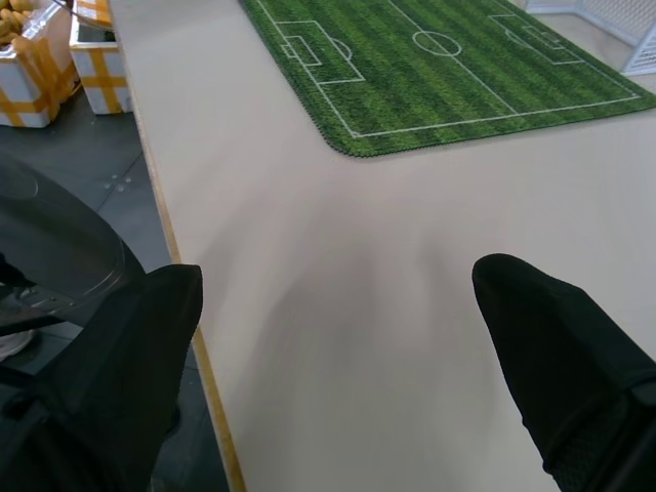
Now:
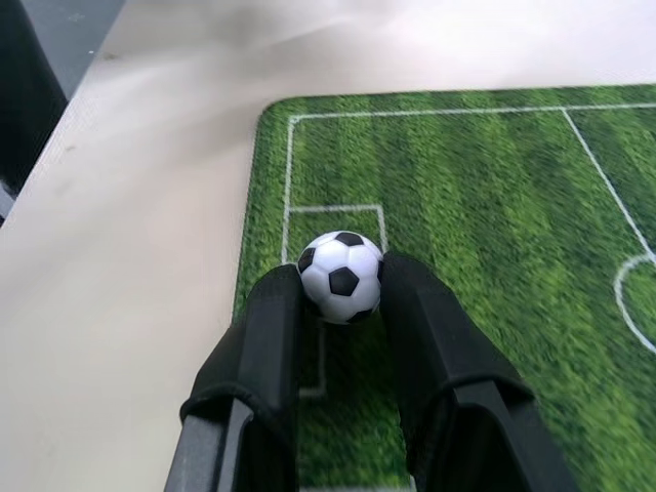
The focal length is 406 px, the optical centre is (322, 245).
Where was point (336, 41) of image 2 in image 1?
out of view
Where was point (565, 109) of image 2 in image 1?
out of view
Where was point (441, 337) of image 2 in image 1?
on the gripper
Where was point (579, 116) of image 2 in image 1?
out of view
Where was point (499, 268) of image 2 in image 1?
[372, 36]
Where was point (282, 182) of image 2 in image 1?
[262, 14]
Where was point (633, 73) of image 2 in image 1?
out of view
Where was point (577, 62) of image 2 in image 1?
out of view
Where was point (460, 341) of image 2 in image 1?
on the gripper
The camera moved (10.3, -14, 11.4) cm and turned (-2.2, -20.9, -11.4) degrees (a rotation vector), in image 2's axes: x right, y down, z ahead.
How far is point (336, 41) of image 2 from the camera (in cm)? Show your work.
Match in image 1: out of view, so can't triangulate
Estimated depth: about 20.3 cm
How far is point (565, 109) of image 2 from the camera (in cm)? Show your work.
Match in image 1: out of view, so can't triangulate
Estimated depth: about 16.0 cm
